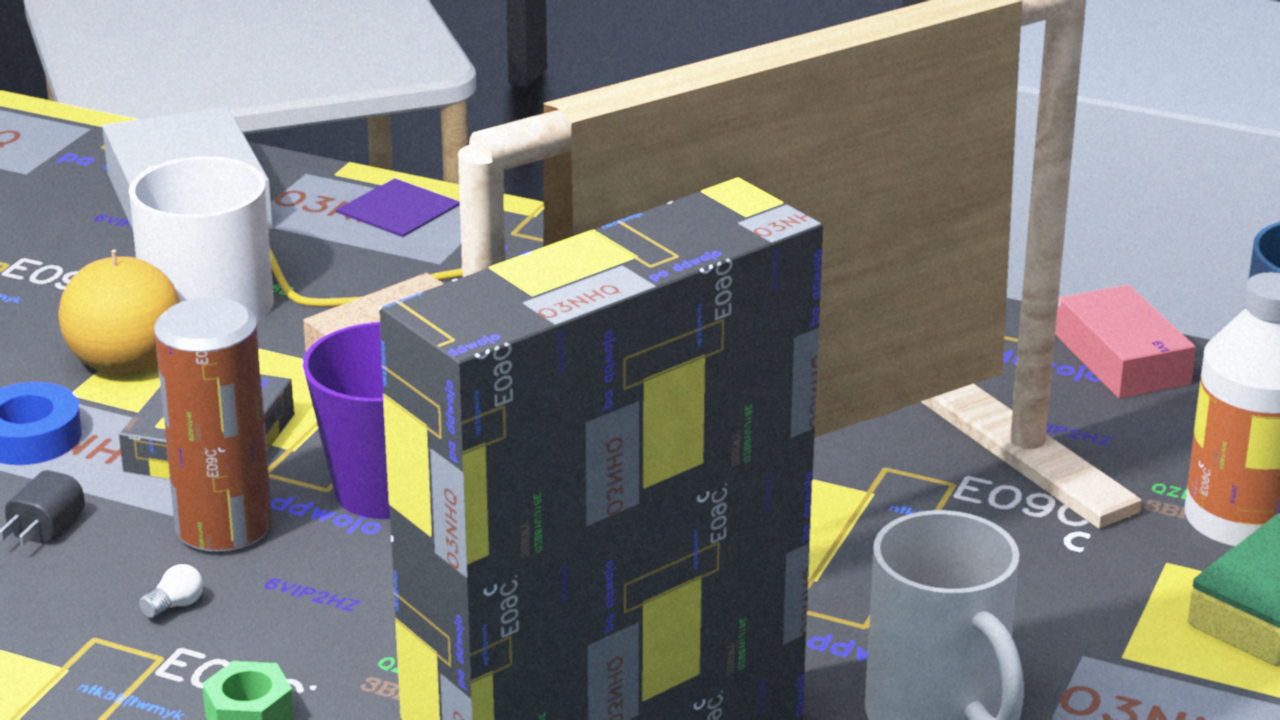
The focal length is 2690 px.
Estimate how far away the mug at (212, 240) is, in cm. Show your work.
Actual size ~ 8.1 cm
Edge pixels: (135, 246), (268, 236)
Size in the image = sqrt((268 - 135)**2 + (246 - 236)**2) = 133 px
Distance from the camera = focal length * actual size / size in the image = 2690 * 8.1 / 133 = 163.8 cm
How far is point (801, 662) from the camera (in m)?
1.290
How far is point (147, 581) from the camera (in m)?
1.435
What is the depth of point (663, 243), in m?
1.155
